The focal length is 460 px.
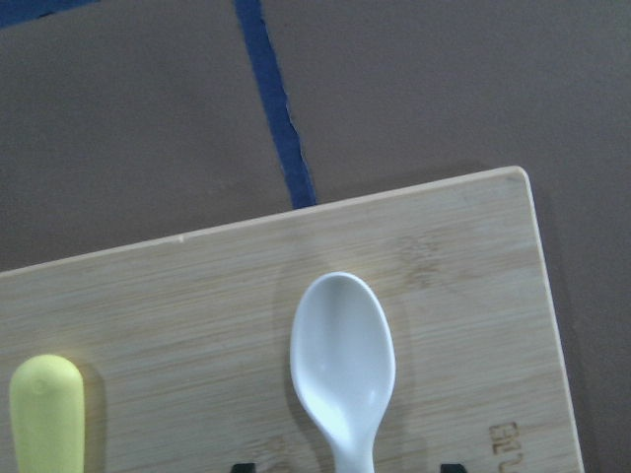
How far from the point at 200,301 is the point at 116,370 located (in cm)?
3.6

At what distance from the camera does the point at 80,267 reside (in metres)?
0.152

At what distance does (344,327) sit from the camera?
150 mm

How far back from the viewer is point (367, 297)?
0.150 metres

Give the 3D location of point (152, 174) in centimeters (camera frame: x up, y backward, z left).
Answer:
(2.3, -16.7, 6.0)

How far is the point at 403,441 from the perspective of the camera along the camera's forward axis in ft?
0.510

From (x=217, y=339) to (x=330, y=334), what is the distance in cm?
3.8

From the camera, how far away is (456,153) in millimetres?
171

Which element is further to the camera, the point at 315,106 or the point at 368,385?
the point at 315,106

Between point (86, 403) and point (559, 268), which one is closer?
point (86, 403)

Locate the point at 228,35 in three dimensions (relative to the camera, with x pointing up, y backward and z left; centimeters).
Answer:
(7.4, -16.7, 3.2)

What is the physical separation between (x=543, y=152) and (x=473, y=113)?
3.0cm

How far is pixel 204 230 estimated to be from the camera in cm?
15.9

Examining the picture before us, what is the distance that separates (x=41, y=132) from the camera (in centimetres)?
16.6

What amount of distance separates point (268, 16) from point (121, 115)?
65 mm

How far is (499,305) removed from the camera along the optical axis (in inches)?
6.12

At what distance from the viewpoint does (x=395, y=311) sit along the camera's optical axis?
0.154 metres

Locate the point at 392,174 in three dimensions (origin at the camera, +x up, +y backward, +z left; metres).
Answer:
(0.024, -0.170, -0.029)

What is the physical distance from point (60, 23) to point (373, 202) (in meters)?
0.130

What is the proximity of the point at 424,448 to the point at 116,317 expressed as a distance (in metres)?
0.112
